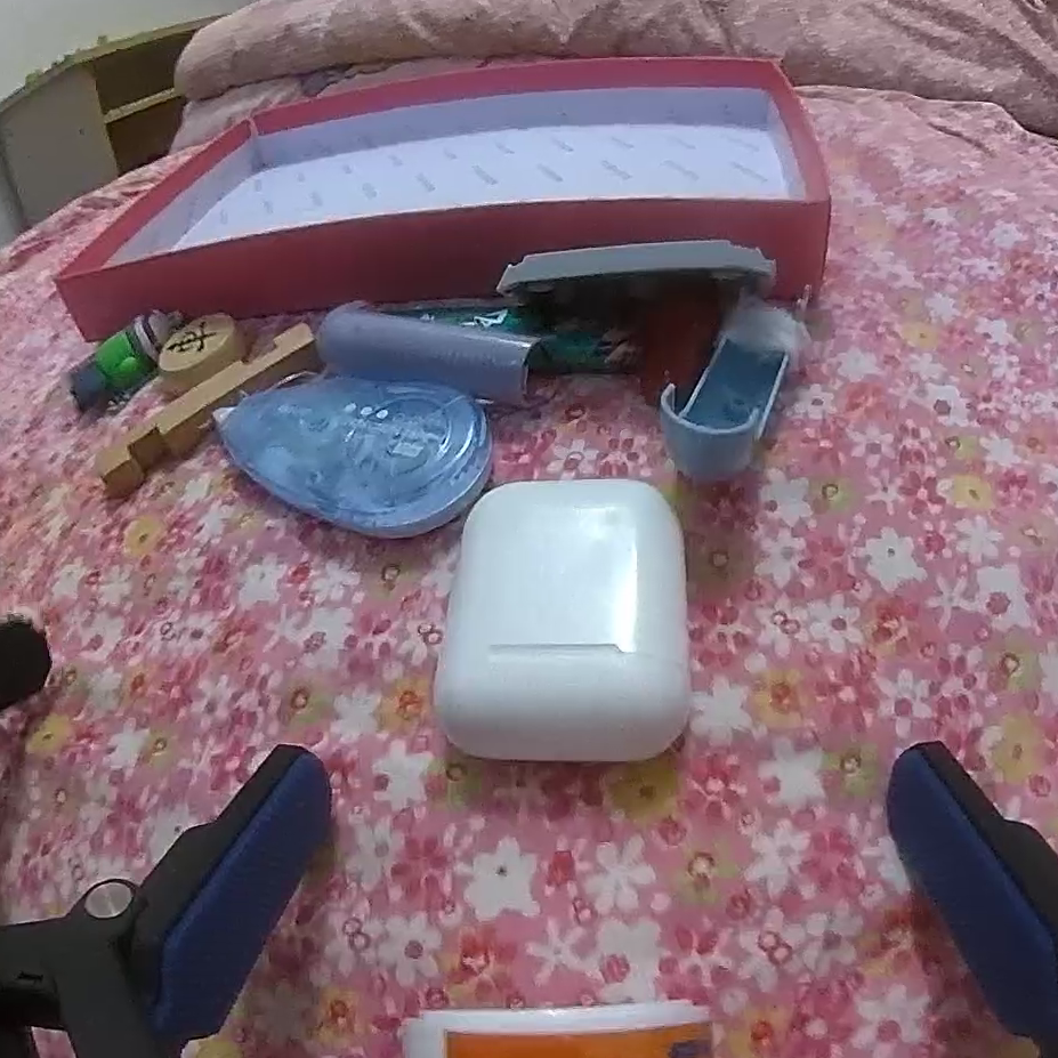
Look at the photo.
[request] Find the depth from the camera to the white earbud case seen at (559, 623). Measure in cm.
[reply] 11.3 cm.
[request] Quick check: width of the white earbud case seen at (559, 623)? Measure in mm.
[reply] 40 mm.
